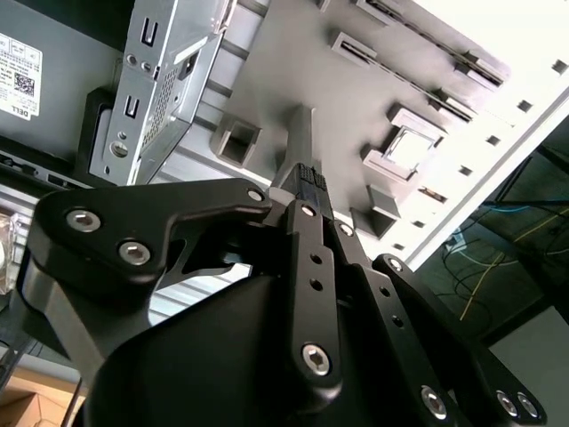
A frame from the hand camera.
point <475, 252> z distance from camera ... 1.471 m.
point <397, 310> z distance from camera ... 0.090 m.
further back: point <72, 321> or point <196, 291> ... Point <196, 291>.
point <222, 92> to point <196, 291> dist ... 0.282 m.
